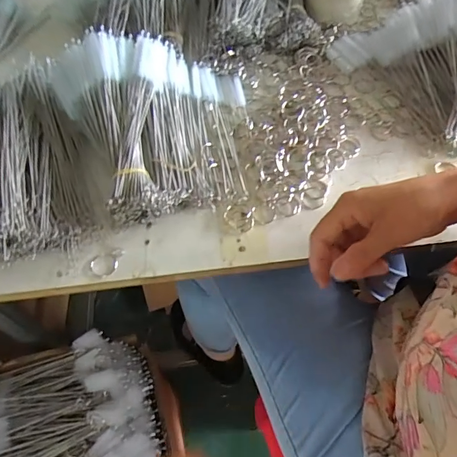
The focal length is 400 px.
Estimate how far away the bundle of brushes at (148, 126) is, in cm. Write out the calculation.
Endpoints: (57, 99), (246, 99)
Physical span ≈ 20.1 cm
Apparent span = 246 - 57 = 189 px
Depth = focal length * physical span / apparent span = 400 * 20.1 / 189 = 42.5 cm
